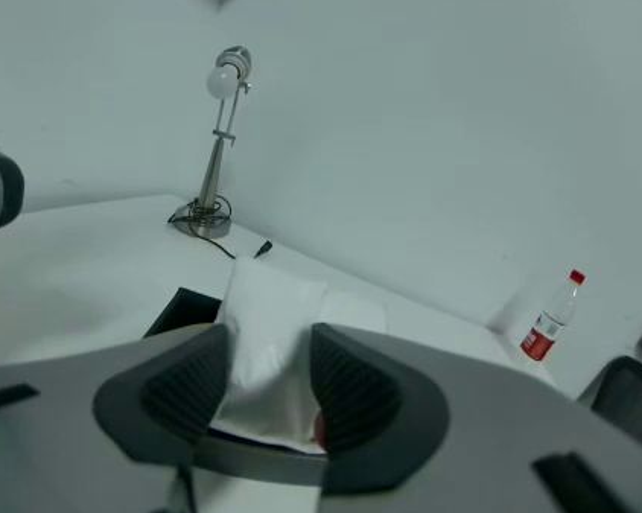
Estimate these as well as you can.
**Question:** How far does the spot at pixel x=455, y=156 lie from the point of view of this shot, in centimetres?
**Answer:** Approx. 47 cm

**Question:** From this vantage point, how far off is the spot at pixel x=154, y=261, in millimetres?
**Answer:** Approx. 355 mm

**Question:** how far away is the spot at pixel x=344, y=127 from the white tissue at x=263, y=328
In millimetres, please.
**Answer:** Approx. 536 mm

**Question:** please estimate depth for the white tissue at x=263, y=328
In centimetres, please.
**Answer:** Approx. 12 cm

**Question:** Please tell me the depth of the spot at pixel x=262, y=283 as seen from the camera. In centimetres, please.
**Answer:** Approx. 12 cm

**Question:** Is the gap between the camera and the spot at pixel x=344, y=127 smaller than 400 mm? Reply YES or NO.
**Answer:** NO

